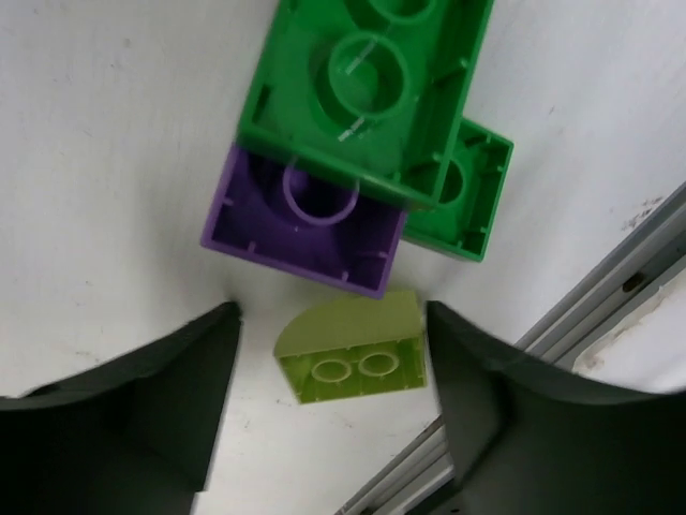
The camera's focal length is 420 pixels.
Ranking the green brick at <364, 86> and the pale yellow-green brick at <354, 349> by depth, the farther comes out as the pale yellow-green brick.
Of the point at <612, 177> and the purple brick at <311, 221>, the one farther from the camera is the point at <612, 177>.
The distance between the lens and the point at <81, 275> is 14 centimetres.
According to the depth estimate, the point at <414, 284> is 15 centimetres from the camera.
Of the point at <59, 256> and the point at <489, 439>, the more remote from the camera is the point at <59, 256>.
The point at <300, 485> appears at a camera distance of 26 centimetres.
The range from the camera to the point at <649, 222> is 13 centimetres.
